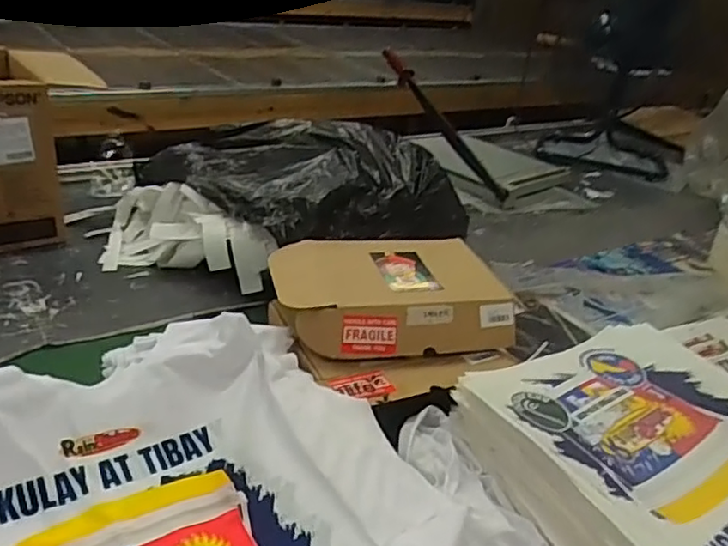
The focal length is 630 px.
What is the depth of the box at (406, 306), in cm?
92.3
